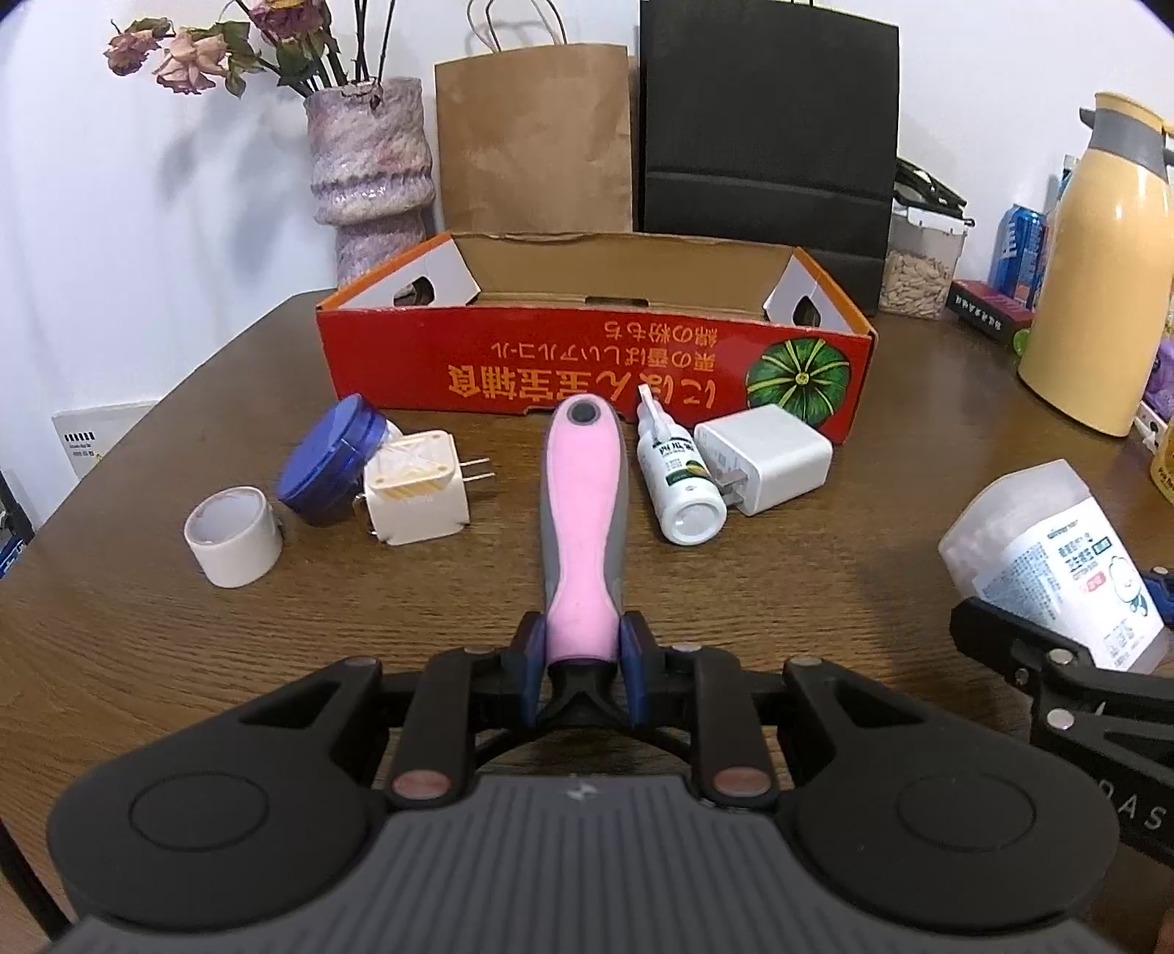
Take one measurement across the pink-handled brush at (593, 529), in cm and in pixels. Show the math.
True size ≈ 2.4 cm
Edges: (541, 529), (626, 529)
Size in the image = 626 − 541 = 85 px
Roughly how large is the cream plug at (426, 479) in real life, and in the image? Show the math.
True size ≈ 4.7 cm
Edges: (417, 434), (438, 537)
Size in the image = √((438 − 417)² + (537 − 434)²) = 105 px
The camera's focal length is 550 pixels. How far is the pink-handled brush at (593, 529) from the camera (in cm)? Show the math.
Depth = focal length × true size / size in the image = 550 × 2.4 / 85 = 15.5 cm
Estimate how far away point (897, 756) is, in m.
0.058
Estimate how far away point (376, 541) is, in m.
0.232
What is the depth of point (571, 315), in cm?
26.9
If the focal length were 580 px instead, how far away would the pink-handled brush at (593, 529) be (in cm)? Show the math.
Depth = focal length × true size / size in the image = 580 × 2.4 / 85 = 16.4 cm
